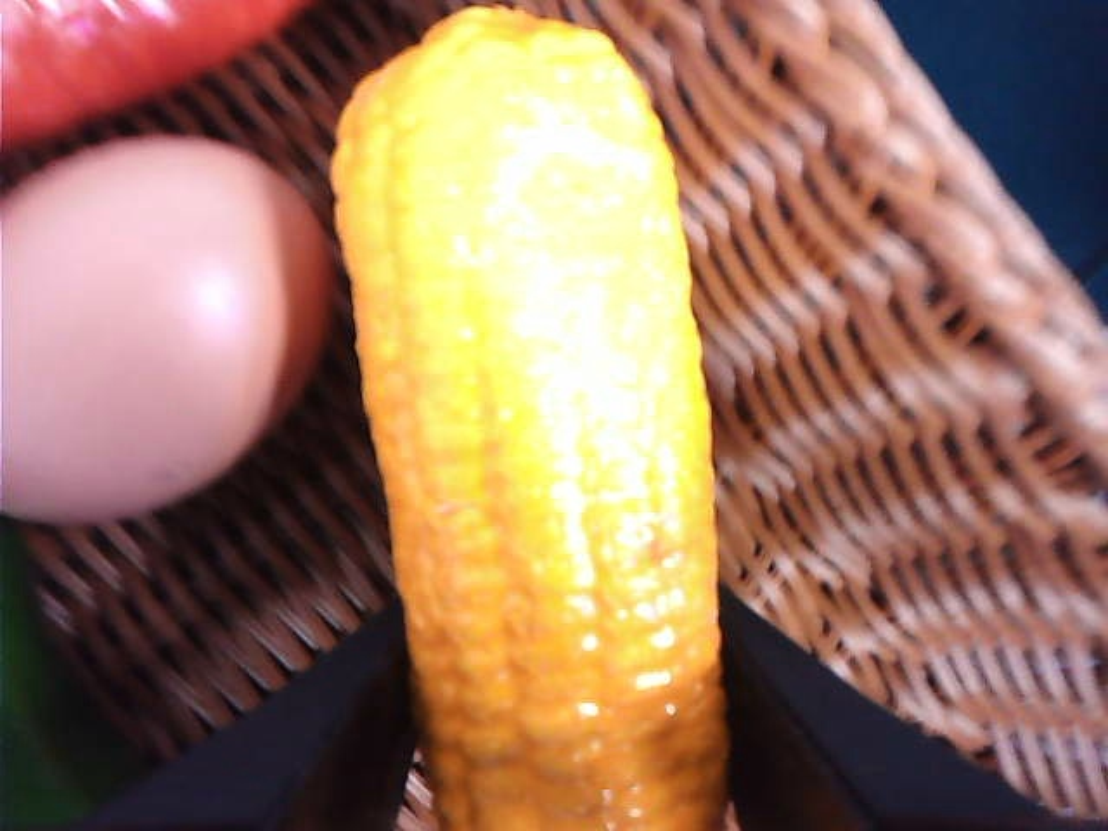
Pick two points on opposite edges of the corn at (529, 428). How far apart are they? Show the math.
Real span: about 3.9 cm
Edge pixels: (376, 453), (708, 400)
Apparent span = sqrt((708 - 376)^2 + (453 - 400)^2) = 336 px
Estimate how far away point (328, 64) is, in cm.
14.3
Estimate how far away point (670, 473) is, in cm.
8.7
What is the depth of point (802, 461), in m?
0.138
